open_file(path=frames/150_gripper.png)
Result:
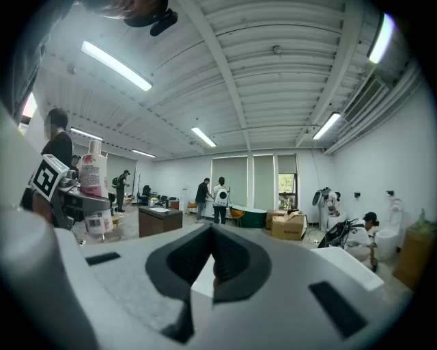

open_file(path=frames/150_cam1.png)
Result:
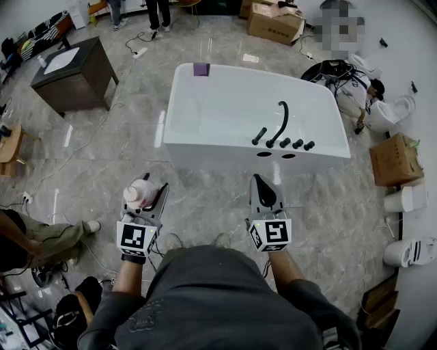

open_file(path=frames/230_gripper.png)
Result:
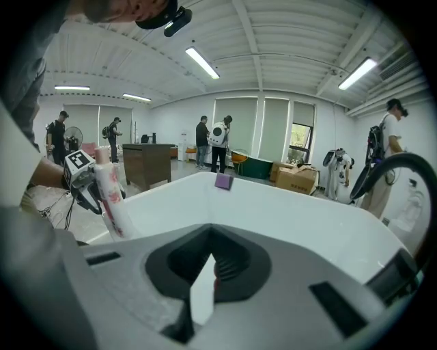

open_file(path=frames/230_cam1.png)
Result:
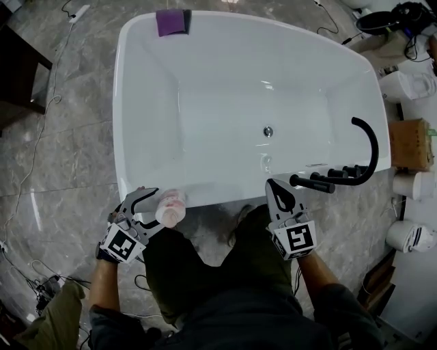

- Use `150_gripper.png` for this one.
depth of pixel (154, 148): 4.1 m.
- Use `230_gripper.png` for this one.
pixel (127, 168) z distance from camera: 1.4 m.
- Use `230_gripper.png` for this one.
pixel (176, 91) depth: 3.3 m.
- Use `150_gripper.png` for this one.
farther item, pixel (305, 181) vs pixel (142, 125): Pixel (305, 181).
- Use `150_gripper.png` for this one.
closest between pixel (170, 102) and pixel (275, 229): Pixel (170, 102).
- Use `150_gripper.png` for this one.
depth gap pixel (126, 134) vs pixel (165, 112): 0.8 m.
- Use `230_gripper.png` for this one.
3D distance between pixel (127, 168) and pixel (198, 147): 2.0 m.
